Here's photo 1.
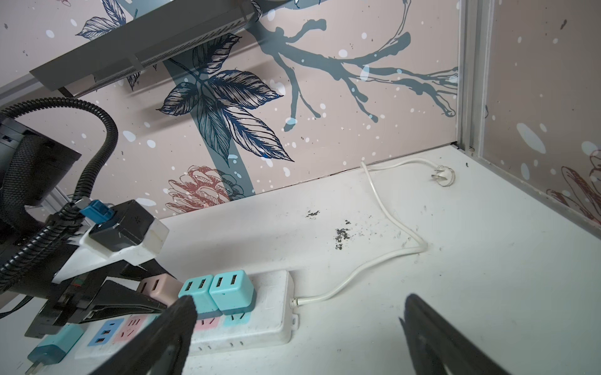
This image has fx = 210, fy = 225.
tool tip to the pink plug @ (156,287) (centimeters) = 24.0
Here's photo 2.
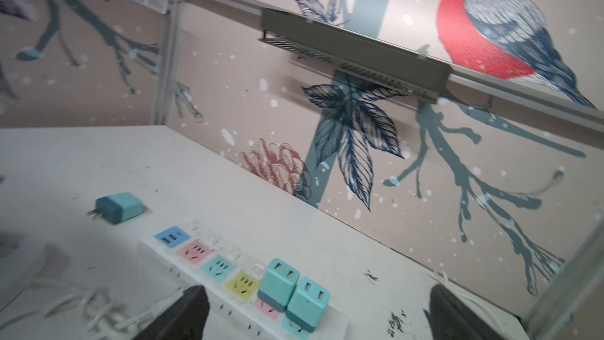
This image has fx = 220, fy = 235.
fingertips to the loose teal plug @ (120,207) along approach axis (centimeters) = 22.3
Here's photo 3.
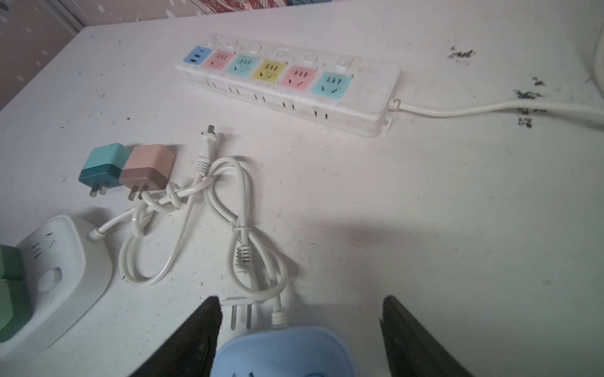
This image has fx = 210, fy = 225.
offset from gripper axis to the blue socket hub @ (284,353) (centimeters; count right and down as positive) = (-0.9, 6.2)
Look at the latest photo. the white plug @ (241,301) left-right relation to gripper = left
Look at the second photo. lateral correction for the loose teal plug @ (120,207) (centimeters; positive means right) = -30.0
